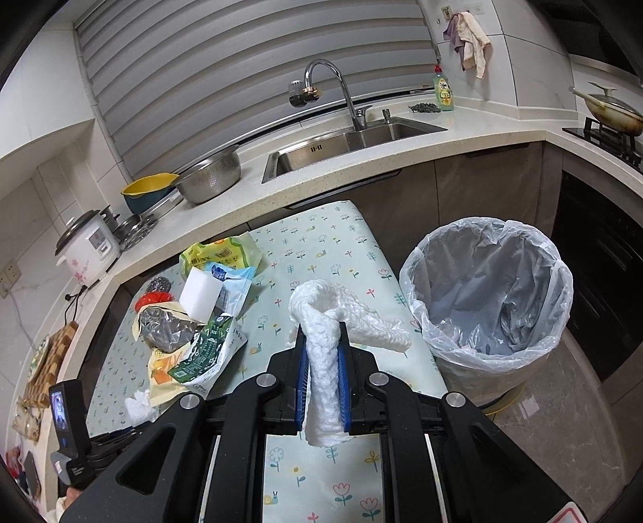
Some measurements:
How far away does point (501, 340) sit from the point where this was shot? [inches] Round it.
17
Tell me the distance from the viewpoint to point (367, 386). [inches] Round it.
3
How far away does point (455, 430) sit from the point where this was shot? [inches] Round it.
2
